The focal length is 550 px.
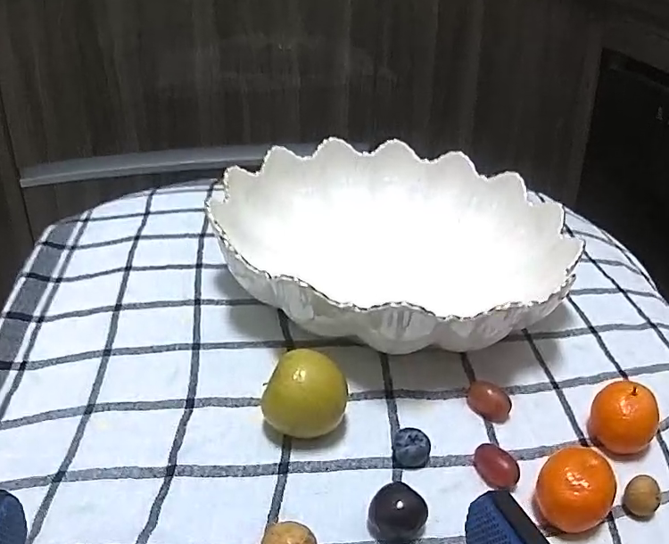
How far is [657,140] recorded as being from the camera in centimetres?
72.3

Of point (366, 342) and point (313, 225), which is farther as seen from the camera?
point (313, 225)

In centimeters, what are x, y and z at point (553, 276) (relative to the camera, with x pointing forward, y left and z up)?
(38.5, -16.3, 0.1)

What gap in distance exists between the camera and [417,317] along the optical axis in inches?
11.78

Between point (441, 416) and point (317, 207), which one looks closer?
point (441, 416)

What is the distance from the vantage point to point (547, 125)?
92.5 centimetres

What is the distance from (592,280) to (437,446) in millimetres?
263

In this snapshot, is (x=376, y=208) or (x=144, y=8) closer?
(x=376, y=208)

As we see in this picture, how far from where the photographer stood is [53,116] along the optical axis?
2.486 feet

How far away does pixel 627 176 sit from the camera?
809 millimetres

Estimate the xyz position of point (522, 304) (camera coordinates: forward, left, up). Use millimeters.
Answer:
(304, -109, -16)

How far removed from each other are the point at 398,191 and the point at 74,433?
36.6cm

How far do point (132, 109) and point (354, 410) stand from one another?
658 millimetres

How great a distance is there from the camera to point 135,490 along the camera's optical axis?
9.90 inches

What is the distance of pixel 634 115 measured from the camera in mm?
765

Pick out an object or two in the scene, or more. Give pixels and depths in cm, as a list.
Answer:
- small tan longan (642,498): 24.5 cm
- blueberry (410,446): 28.1 cm
- yellow-green apple (303,392): 27.6 cm
- white scalloped bowl (391,259): 46.7 cm

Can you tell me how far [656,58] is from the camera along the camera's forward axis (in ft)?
2.257

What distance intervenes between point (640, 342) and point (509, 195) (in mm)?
174
